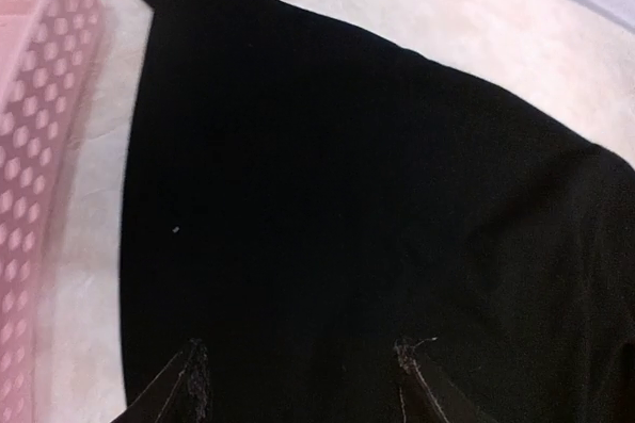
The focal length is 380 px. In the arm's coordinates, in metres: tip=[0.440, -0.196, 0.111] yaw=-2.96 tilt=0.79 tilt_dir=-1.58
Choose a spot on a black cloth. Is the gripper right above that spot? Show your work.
Black cloth: at (339, 198)
Where the gripper would land: (262, 322)
Offset right in the picture: about 0.043 m
Offset up in the picture: about 0.067 m
Picture right, in the arm's axes = (cos(yaw), sin(yaw)) = (cos(-2.96), sin(-2.96)) = (-0.984, -0.181)
Picture up, in the arm's axes = (-sin(yaw), cos(yaw)) = (0.181, -0.984)
Move = offset right * picture right + offset up * picture up = 0.043 * (-0.984, -0.181) + 0.067 * (0.181, -0.984) = (-0.030, -0.074) m
New position = tip + move = (0.440, -0.196) + (-0.030, -0.074) = (0.410, -0.270) m
Distance to move = sqrt((-0.030)^2 + (-0.074)^2) = 0.080 m
Lined up (within 0.02 m)? 0.080 >= 0.02, so no
